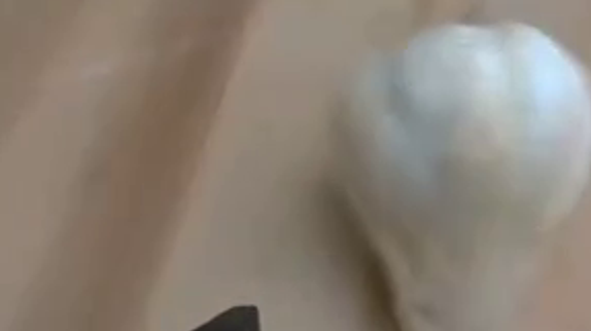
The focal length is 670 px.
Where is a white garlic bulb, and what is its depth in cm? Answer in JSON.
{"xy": [468, 118], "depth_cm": 10.9}
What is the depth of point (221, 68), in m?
0.16
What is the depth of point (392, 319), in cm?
12.8
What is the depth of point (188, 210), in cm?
14.0
